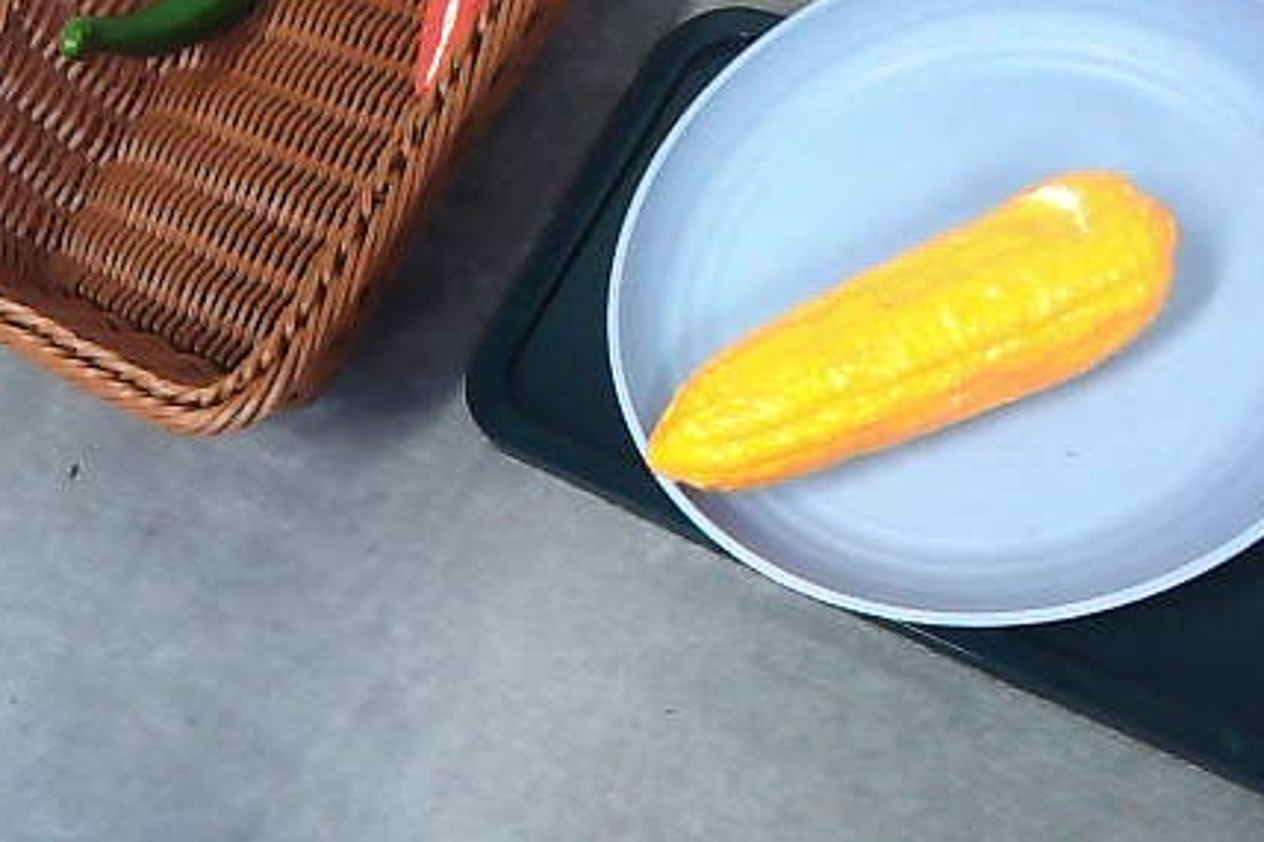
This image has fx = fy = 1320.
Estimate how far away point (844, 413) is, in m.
0.33
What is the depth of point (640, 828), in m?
0.36
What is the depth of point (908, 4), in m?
0.39
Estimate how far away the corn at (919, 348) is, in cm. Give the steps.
Real span ≈ 13.4 cm
Edge pixels: (667, 476), (1172, 221)
Span in pixels = √((1172 - 667)² + (476 - 221)²) = 566 px
Depth = focal length · real span / span in pixels = 1320 · 13.4 / 566 = 31.3 cm
